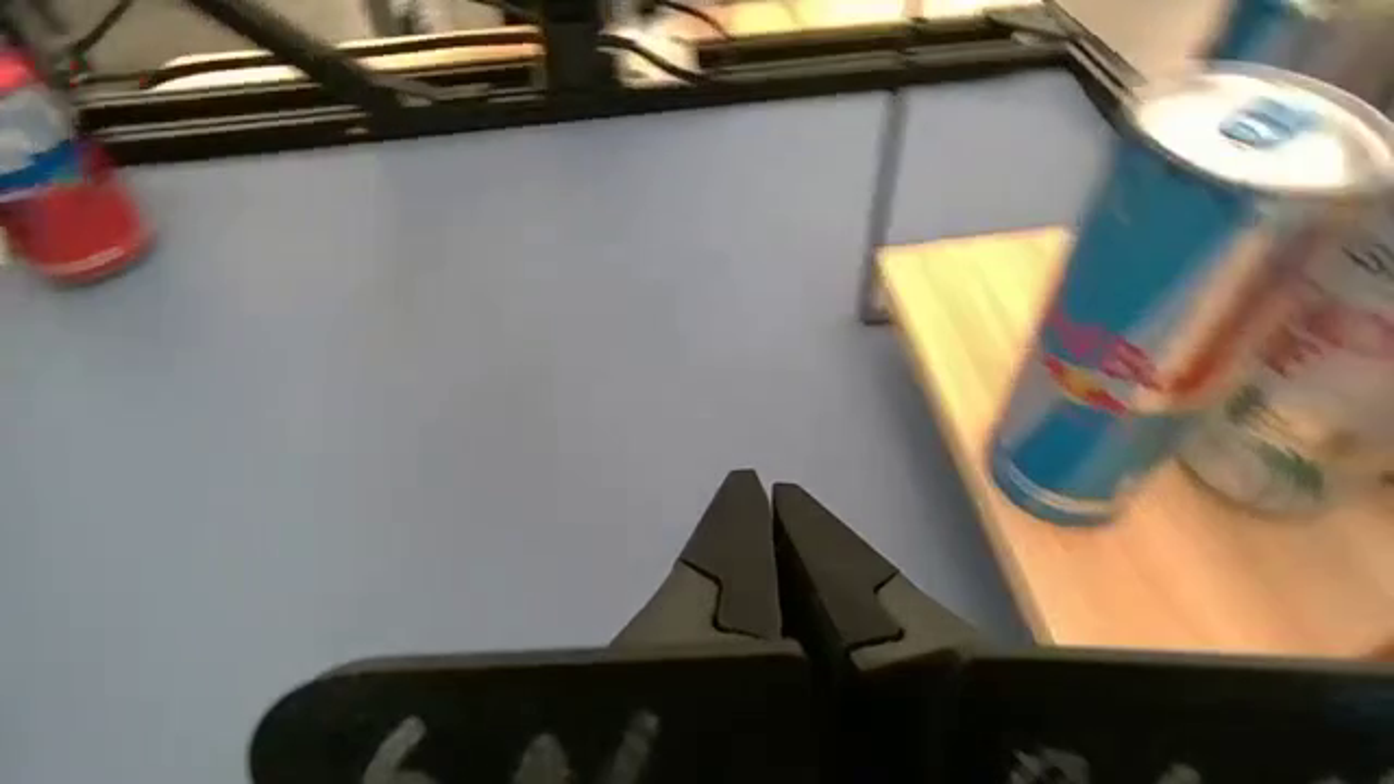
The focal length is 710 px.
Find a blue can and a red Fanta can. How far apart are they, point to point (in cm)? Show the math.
Blue can: pixel (1255, 153), depth ≈ 15.0 cm
Red Fanta can: pixel (70, 216), depth ≈ 38.6 cm
Gap across the image ≈ 47.2 cm
Depth gap = 38.6 − 15.0 = 23.6 cm
Total distance = √(gap across the image² + depth gap²) = √(47.2² + 23.6²) = 52.8 cm
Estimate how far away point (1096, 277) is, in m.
0.182
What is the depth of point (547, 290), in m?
0.399
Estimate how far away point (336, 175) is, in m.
0.484
